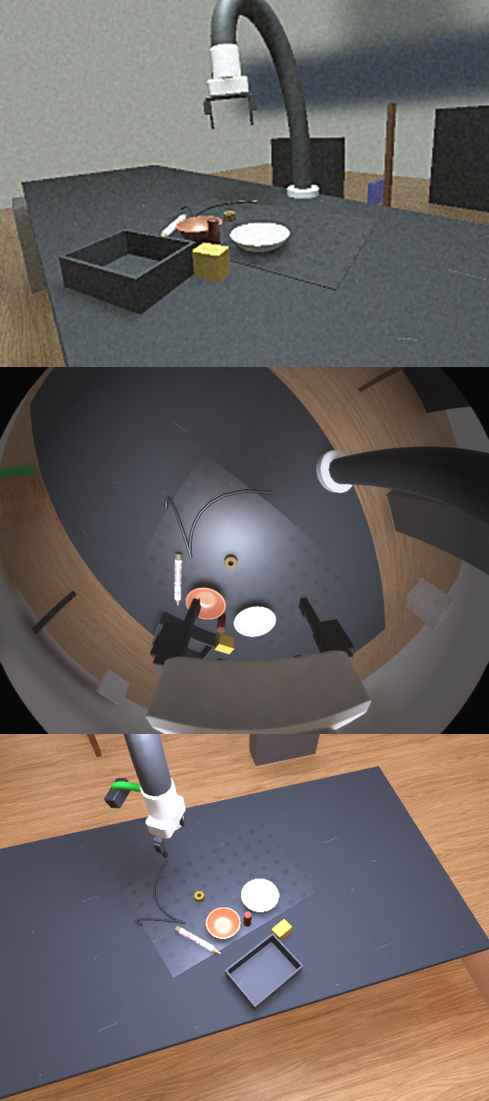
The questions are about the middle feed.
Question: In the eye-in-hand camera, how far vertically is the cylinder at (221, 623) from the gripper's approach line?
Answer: Shift 18.3 centimetres down to line up.

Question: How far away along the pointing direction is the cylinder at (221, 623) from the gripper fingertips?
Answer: 16.3 centimetres more.

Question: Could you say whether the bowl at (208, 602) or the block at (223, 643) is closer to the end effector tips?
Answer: The nearer one: the bowl.

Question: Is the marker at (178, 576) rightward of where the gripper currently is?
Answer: Nope.

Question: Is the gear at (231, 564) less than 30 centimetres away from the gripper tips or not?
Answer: Yep.

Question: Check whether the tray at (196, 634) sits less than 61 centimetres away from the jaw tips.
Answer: Yep.

